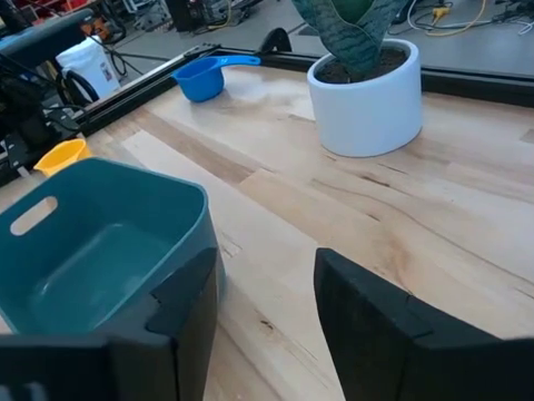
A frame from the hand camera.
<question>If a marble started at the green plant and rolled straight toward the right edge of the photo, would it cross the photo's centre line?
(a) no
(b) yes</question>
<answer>a</answer>
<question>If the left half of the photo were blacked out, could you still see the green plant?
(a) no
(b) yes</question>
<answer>b</answer>
